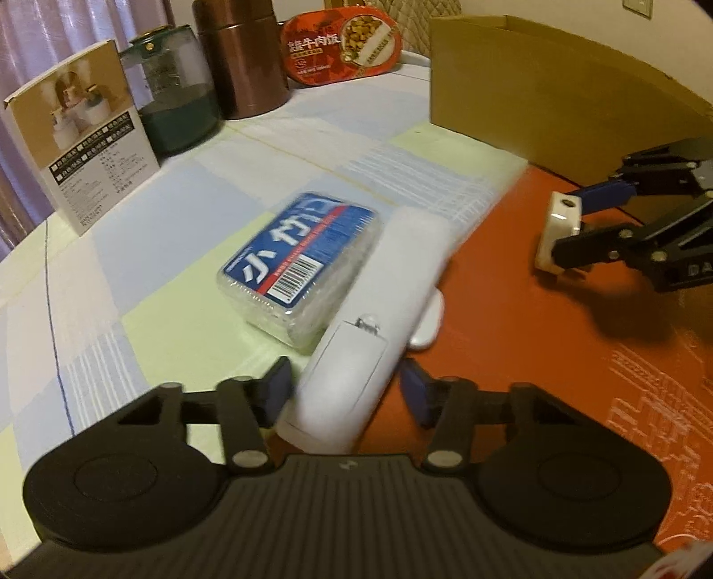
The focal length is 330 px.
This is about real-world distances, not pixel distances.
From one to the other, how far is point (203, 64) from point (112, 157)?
170mm

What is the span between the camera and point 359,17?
408 millimetres

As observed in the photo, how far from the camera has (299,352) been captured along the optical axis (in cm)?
17.7

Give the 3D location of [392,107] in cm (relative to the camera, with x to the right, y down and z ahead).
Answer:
(5.6, -22.4, 38.0)

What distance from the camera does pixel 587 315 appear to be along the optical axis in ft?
0.571

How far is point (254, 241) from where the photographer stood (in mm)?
169

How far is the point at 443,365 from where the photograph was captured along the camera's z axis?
0.550 ft

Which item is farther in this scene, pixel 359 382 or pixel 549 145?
pixel 549 145

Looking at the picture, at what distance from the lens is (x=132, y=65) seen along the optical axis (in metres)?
0.251

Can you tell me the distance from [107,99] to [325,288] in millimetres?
318

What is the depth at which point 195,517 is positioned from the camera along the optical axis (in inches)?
1.63

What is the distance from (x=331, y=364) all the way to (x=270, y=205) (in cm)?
16.9

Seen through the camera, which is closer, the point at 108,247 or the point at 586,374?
the point at 586,374

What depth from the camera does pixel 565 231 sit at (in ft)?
0.526

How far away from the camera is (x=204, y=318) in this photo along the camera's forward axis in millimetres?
198

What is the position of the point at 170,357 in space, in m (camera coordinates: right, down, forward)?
(-0.110, 0.045, 0.181)

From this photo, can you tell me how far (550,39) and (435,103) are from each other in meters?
0.234

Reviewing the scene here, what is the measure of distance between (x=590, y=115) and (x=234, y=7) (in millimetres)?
412

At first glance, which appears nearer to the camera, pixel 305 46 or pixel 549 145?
pixel 549 145

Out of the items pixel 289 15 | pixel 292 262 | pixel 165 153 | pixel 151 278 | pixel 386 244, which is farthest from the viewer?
pixel 289 15

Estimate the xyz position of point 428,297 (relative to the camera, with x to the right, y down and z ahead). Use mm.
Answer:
(42, 7, 172)

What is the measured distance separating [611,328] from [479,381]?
105 millimetres

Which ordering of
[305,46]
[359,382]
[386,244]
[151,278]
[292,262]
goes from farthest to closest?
[305,46]
[151,278]
[386,244]
[292,262]
[359,382]
